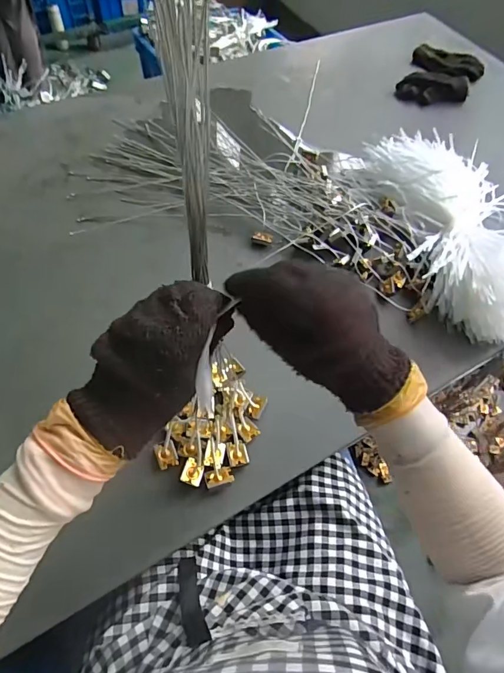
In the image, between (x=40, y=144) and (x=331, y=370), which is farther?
(x=40, y=144)

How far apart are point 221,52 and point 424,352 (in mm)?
1186

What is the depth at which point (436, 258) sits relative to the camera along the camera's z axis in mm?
745

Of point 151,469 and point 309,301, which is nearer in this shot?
point 309,301

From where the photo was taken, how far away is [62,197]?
853mm

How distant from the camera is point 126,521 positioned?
0.560m

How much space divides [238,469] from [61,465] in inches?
13.22

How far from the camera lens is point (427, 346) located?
0.751 m

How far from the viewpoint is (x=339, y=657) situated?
280 mm

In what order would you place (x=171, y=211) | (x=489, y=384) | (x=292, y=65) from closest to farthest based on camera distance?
(x=171, y=211), (x=292, y=65), (x=489, y=384)

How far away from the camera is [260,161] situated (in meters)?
0.925

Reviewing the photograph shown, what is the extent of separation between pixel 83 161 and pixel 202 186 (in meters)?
0.284

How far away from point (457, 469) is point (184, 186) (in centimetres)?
74.9

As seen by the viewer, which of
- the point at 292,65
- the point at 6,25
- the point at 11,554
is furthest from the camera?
the point at 6,25

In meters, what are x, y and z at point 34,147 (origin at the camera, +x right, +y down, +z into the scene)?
(-0.482, -0.418, 0.957)

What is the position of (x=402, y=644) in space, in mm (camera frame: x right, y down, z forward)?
(185, 378, 531)

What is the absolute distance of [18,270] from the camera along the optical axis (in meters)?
0.733

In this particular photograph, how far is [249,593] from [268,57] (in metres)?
1.336

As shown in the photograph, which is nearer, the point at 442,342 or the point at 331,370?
the point at 331,370

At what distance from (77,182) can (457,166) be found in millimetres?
804

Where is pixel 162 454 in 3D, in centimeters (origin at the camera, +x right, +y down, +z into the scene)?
(-12.3, 16.2, 59.3)

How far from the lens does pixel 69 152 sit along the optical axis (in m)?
0.950

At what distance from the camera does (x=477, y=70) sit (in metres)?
1.183
